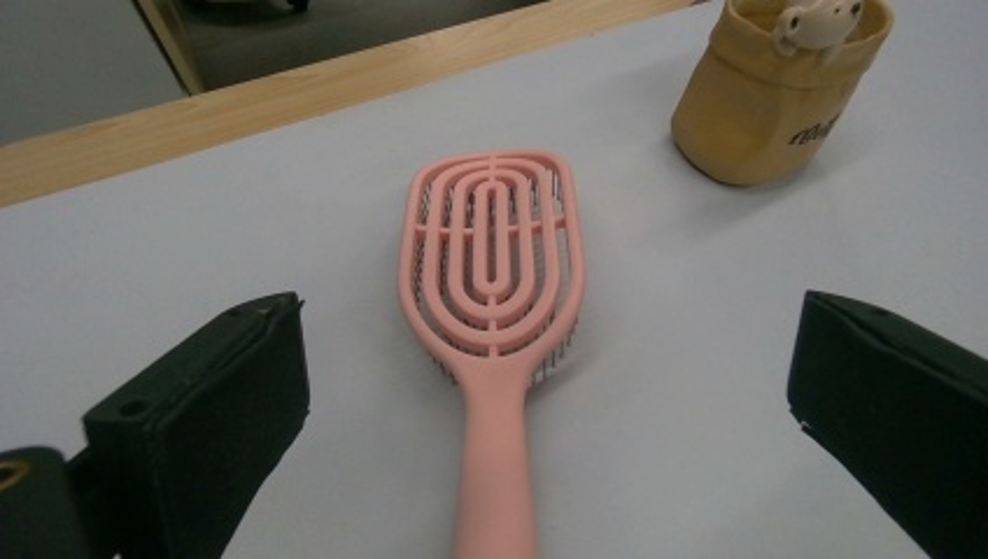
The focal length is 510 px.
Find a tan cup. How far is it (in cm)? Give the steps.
Location: (763, 101)
Opposite edges: (708, 49), (842, 110)
Size in pixels = √((842 - 708)² + (110 - 49)²) = 147 px
True size ≈ 7.1 cm
Distance from the camera = focal length × true size / size in pixels = 510 × 7.1 / 147 = 24.6 cm
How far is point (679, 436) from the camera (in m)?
0.19
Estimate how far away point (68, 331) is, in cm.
22.0
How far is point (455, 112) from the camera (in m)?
0.31
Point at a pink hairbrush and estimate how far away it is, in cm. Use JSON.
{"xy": [492, 273], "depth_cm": 20.1}
